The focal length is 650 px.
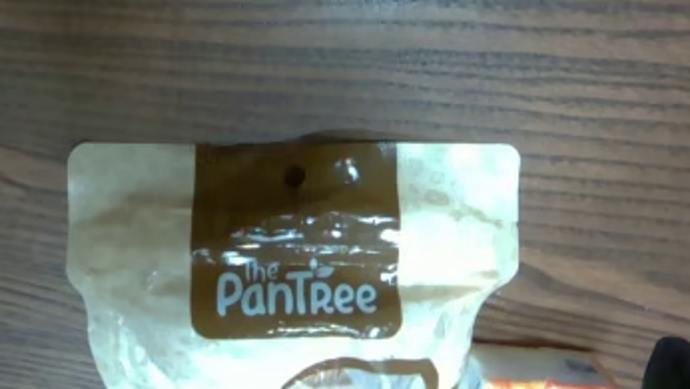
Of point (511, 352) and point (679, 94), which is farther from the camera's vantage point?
point (511, 352)

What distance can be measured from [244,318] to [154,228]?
42 mm

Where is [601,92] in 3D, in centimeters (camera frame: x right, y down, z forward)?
(8.6, -3.5, 22.5)

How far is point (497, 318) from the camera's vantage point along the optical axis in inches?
10.02

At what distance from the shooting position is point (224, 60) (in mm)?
208

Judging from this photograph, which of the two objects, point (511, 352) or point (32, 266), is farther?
point (511, 352)

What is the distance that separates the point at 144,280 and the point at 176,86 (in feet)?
0.21

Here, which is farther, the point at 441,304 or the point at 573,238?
the point at 573,238

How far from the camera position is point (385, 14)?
20.8 cm

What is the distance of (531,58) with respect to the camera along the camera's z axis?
0.715 ft

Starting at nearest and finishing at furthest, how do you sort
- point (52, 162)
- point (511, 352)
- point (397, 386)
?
1. point (52, 162)
2. point (397, 386)
3. point (511, 352)

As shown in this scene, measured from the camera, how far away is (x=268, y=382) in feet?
0.74

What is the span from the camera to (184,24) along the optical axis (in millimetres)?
203

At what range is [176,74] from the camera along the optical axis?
0.21 m

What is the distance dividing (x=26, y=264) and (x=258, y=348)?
9.1cm

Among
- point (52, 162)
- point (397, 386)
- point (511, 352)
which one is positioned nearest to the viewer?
point (52, 162)

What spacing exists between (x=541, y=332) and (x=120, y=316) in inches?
6.16

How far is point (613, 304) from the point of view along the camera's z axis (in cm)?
25.7

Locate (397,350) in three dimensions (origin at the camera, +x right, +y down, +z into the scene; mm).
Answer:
(17, 51, 221)

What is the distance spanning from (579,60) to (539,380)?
0.11m

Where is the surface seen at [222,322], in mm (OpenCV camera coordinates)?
(-41, 42, 213)

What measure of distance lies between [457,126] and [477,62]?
2.2 centimetres

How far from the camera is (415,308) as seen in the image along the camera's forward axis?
8.69 inches
